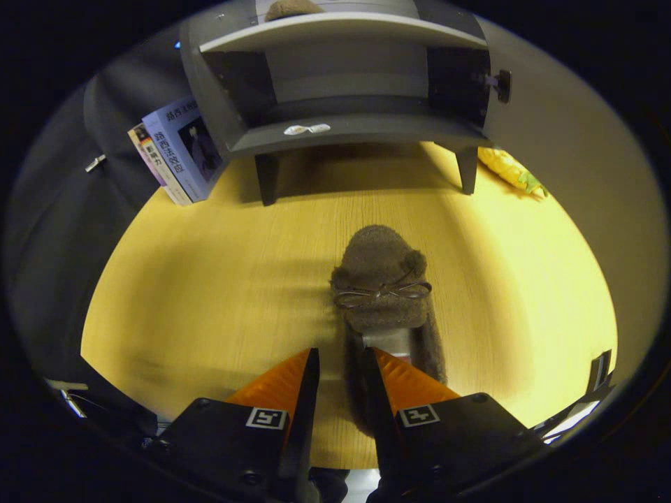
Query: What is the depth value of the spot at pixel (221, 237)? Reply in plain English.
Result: In this image, the depth of the spot at pixel (221, 237) is roughly 30.6 centimetres.
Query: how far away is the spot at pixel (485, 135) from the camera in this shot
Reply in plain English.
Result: The range from the camera to the spot at pixel (485, 135) is 22.0 centimetres.
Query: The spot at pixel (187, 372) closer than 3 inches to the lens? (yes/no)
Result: no
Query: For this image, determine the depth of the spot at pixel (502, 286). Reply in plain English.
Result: Seen from the camera, the spot at pixel (502, 286) lies at a depth of 22.2 centimetres.
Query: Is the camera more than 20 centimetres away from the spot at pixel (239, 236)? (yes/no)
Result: yes
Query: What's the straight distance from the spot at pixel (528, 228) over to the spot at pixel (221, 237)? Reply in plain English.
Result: Going straight from the spot at pixel (528, 228) to the spot at pixel (221, 237) covers 48.0 centimetres.
